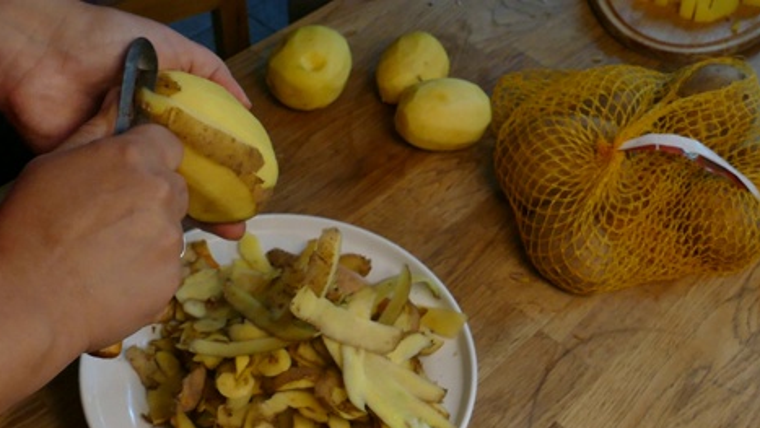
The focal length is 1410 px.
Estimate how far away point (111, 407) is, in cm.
86.4
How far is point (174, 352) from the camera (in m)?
0.899
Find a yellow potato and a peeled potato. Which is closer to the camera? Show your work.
Yellow potato: pixel (443, 114), depth ≈ 104.4 cm
Peeled potato: pixel (215, 147), depth ≈ 80.1 cm
Compare the depths: 80.1 < 104.4
Answer: peeled potato
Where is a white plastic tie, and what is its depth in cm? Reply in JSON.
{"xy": [690, 155], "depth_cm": 97.3}
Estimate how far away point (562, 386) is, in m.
0.934
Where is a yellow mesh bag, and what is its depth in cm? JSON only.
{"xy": [648, 170], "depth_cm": 100.0}
